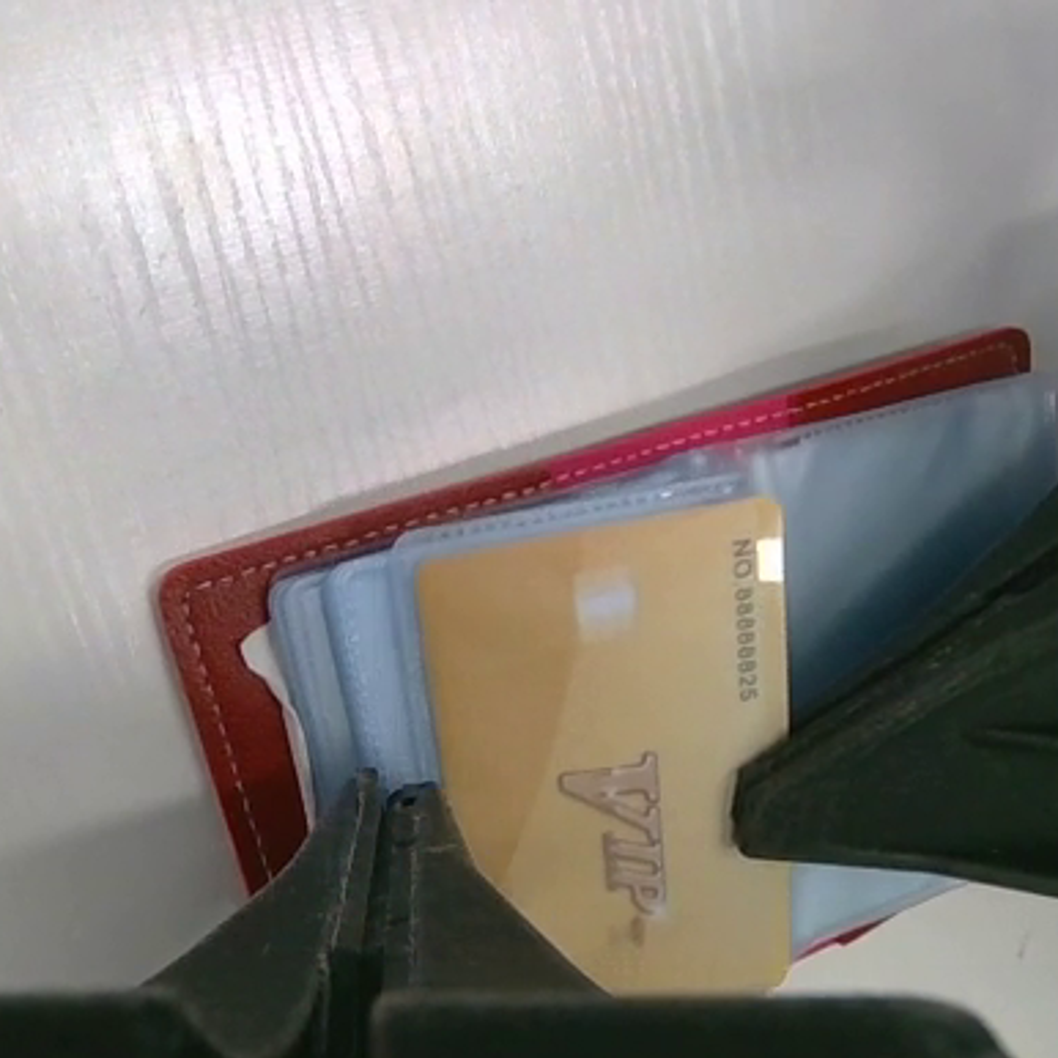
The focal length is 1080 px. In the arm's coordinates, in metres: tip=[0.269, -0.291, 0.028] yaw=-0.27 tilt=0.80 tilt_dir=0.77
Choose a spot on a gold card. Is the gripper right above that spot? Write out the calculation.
Gold card: pixel (609, 659)
Where the gripper would land: (363, 779)
Gap right in the image: about 0.031 m
Gap up in the image: about 0.018 m
Image right, in the arm's axes = (cos(yaw), sin(yaw)) = (cos(-0.27), sin(-0.27)) = (0.964, -0.267)
Image up, in the arm's axes = (-sin(yaw), cos(yaw)) = (0.267, 0.964)
Move = gap right * image right + gap up * image up = 0.031 * (0.964, -0.267) + 0.018 * (0.267, 0.964) = (0.035, 0.009) m
Target = tip + move = (0.269, -0.291) + (0.035, 0.009) = (0.304, -0.282) m
Length of the move = sqrt(0.035^2 + 0.009^2) = 0.036 m
Lined up (within 0.02 m)? 0.036 >= 0.02, so no
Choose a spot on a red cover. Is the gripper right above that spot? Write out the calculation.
Red cover: pixel (212, 601)
Where the gripper would land: (363, 779)
Gap right in the image: about -0.022 m
Gap up in the image: about 0.028 m
Image right, in the arm's axes = (cos(yaw), sin(yaw)) = (cos(-0.27), sin(-0.27)) = (0.964, -0.267)
Image up, in the arm's axes = (-sin(yaw), cos(yaw)) = (0.267, 0.964)
Move = gap right * image right + gap up * image up = -0.022 * (0.964, -0.267) + 0.028 * (0.267, 0.964) = (-0.014, 0.033) m
Target = tip + move = (0.269, -0.291) + (-0.014, 0.033) = (0.255, -0.258) m
Length of the move = sqrt((-0.014)^2 + 0.033^2) = 0.036 m
Lined up (within 0.02 m)? 0.036 >= 0.02, so no
